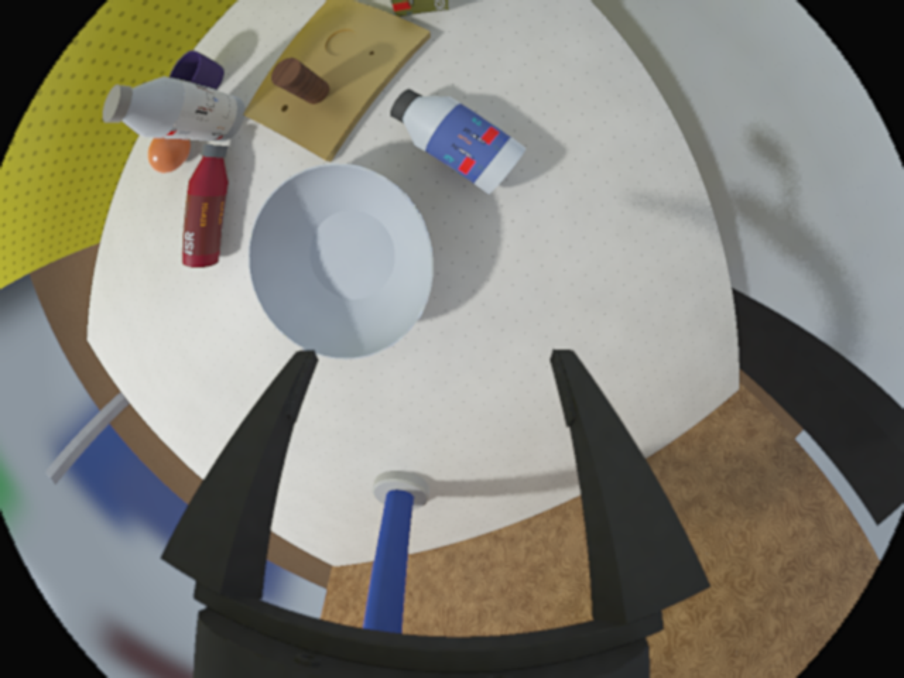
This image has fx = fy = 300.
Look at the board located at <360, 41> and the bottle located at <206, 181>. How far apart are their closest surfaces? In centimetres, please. Approx. 3.5 cm
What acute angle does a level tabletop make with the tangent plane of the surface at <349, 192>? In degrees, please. Approx. 40 degrees
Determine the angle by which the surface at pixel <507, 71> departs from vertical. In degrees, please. Approx. 90 degrees
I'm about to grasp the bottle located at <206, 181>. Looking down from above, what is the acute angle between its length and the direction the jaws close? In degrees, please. Approx. 70 degrees
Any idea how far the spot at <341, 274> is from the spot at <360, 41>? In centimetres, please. Approx. 23.9 cm
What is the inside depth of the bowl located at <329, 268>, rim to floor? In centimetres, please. Approx. 5.4 cm
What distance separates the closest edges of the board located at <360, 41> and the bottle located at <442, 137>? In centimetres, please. Approx. 3.1 cm
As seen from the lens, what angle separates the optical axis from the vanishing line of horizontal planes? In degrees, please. Approx. 64 degrees
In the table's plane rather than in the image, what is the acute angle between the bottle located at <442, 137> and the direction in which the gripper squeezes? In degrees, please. Approx. 36 degrees
